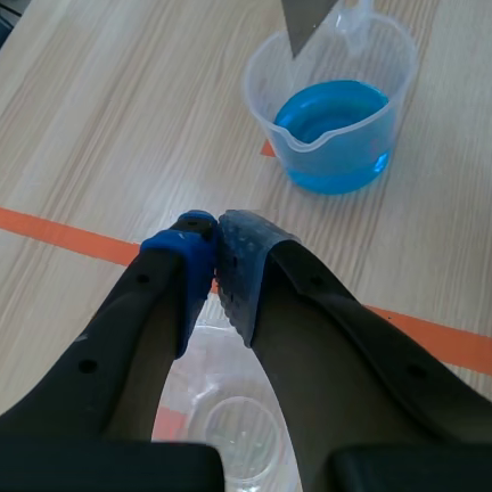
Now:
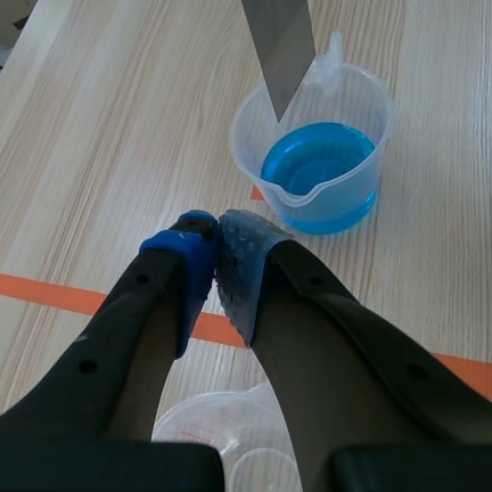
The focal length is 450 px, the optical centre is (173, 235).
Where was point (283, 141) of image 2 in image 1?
[299, 95]
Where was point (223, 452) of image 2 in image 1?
[201, 397]
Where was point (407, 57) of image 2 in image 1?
[441, 23]
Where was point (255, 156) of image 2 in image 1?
[270, 103]
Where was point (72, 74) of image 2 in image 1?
[95, 18]
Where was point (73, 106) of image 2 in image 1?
[93, 50]
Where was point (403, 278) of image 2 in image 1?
[405, 244]
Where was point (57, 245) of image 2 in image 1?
[62, 185]
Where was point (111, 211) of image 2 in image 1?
[118, 155]
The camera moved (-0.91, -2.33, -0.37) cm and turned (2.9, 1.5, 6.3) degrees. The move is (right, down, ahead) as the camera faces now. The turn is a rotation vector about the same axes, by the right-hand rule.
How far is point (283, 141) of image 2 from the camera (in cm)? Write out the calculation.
Same point in image 1: (299, 95)
Lens distortion: small
Corrected for the turn = (299, 95) rotated by (-2.9, -1.5, -6.3) degrees = (270, 108)
Disparity in y = 108 − 141 = -33 px
Pixels from centre = 108 − 235 = -127 px
Depth = (focal length × move down − pixels from centre × move ahead) / disparity = (450 × (-2.33) − (-127) × (-0.37)) / (-33) = (-1048.5 − 46.99) / (-33) = -1095.49 / (-33) = 33.2 cm
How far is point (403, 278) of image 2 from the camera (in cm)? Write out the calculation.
Same point in image 1: (405, 244)
Lens distortion: small
Corrected for the turn = (405, 244) rotated by (-2.9, -1.5, -6.3) degrees = (391, 242)
Disparity in y = 242 − 278 = -36 px
Pixels from centre = 242 − 235 = 7 px
Depth = (focal length × move down − pixels from centre × move ahead) / disparity = (450 × (-2.33) − 7 × (-0.37)) / (-36) = (-1048.5 − (-2.59)) / (-36) = -1045.91 / (-36) = 29.1 cm
